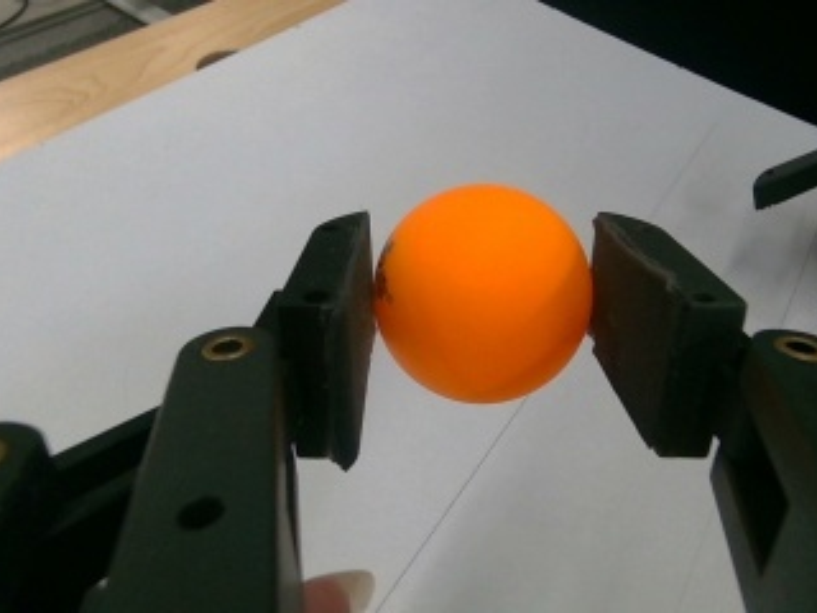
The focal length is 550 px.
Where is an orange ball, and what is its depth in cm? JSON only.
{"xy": [481, 269], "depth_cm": 10.4}
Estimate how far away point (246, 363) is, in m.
0.073
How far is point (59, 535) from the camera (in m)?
0.062
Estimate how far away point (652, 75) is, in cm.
45.2
